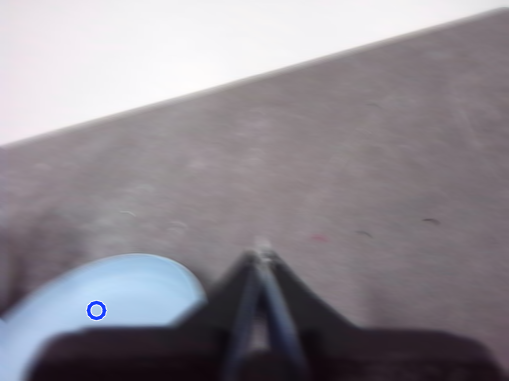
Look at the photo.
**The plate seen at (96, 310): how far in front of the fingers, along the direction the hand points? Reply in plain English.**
Around 13.6 cm to go.

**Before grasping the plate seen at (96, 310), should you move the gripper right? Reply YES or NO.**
NO

